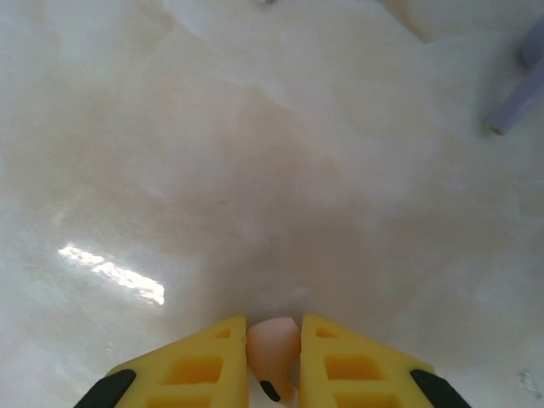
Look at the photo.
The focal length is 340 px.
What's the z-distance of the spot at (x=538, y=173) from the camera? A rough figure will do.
9 cm
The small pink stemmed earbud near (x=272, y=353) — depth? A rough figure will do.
9 cm
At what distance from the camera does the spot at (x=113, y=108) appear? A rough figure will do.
8 cm
